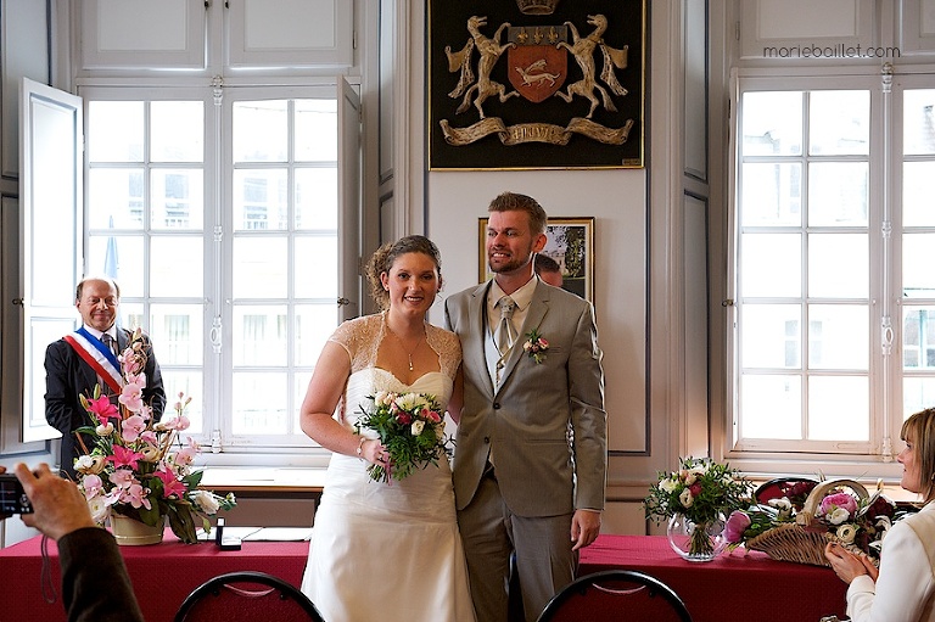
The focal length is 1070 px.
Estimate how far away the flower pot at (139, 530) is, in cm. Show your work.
Endpoints: (110, 528), (163, 534)
True size ~ 16.5 cm
Size in the image = sqrt((163 - 110)**2 + (534 - 528)**2) = 53 px
Distance = focal length * true size / size in the image = 1070 * 16.5 / 53 = 333.1 cm
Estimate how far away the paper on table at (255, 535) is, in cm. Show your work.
Endpoints: (197, 533), (310, 535)
True size ~ 37.6 cm
Size in the image = sqrt((310 - 197)**2 + (535 - 533)**2) = 113 px
Distance = focal length * true size / size in the image = 1070 * 37.6 / 113 = 356.0 cm
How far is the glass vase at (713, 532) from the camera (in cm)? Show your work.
Endpoints: (667, 537), (725, 537)
True size ~ 17.5 cm
Size in the image = 725 - 667 = 58 px
Distance = focal length * true size / size in the image = 1070 * 17.5 / 58 = 322.8 cm
